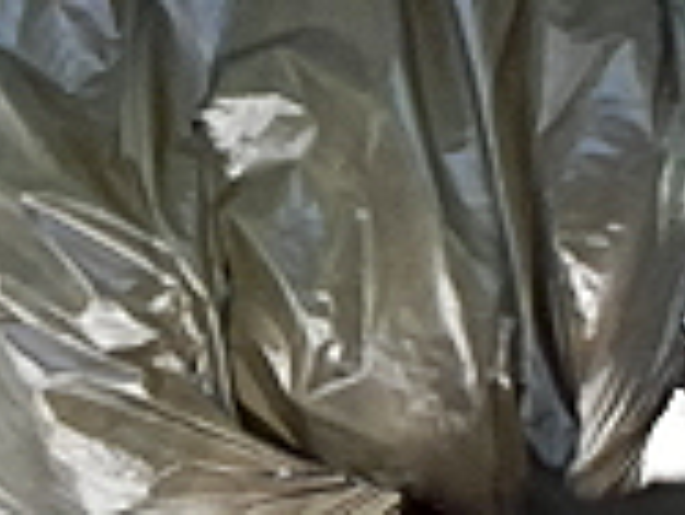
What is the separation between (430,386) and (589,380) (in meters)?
0.042

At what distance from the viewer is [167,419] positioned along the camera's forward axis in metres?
0.140

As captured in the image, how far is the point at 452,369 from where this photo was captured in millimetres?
128

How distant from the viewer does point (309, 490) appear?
13.7 cm

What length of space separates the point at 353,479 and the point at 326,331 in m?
0.042

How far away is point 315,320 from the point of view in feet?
0.446

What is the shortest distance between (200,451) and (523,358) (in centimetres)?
9.2

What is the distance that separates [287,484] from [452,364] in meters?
0.057

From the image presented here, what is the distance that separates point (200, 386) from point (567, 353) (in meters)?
0.100

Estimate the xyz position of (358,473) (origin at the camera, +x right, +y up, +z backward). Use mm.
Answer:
(5, -60, -137)

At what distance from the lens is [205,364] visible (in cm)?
14.2

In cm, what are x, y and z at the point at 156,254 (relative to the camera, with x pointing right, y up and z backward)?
(-5.2, 0.1, -14.3)

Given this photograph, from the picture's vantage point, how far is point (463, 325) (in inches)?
5.01

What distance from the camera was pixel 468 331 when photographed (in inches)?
5.01

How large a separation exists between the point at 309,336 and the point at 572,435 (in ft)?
0.248

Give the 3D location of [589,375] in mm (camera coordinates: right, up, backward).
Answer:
(65, -31, -127)

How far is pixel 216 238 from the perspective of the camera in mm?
146

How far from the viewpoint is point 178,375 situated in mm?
141
